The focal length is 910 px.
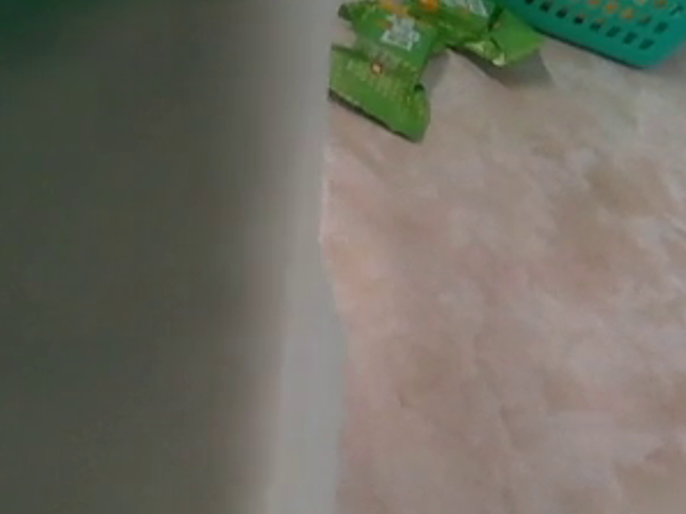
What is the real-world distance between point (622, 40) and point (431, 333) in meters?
0.269

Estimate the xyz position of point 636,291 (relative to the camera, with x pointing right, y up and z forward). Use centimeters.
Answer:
(13.7, -1.8, 44.3)

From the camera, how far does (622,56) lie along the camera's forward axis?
57.1 centimetres

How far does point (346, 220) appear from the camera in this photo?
406mm

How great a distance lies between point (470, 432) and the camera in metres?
0.352

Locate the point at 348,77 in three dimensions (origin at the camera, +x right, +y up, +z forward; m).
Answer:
(0.001, 0.085, 0.457)

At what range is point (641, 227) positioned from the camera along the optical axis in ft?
1.566

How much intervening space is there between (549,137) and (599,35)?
95 millimetres

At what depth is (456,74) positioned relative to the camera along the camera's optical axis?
0.511 metres

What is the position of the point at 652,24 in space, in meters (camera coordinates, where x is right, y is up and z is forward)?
(0.171, 0.127, 0.548)

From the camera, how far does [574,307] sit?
0.421 metres

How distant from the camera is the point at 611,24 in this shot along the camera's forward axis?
553 mm

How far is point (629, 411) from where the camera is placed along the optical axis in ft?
1.279

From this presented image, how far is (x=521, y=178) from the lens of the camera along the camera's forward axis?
471 millimetres
